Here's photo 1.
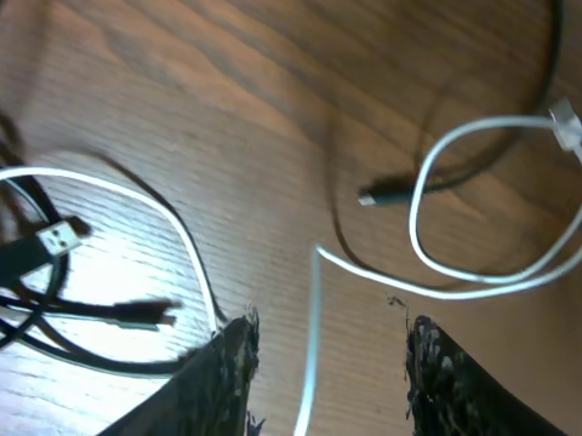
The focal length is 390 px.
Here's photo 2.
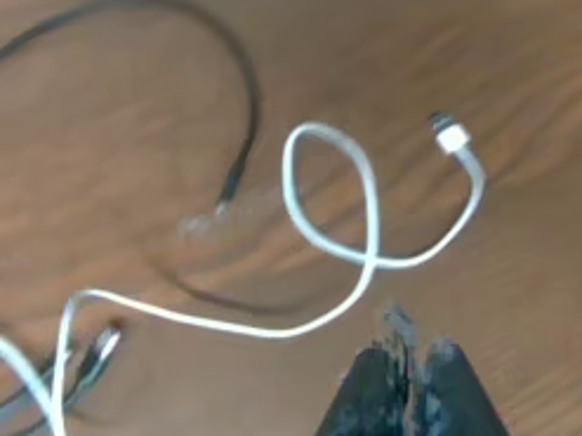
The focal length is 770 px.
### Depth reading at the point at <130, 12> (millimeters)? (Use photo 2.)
527

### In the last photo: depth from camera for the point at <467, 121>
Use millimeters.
499

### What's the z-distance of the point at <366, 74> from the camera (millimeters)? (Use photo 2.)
510

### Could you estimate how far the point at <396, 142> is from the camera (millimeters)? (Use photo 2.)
497

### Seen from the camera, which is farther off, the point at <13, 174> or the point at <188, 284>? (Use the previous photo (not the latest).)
point at <188, 284>

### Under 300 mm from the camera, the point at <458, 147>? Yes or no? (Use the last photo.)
No.

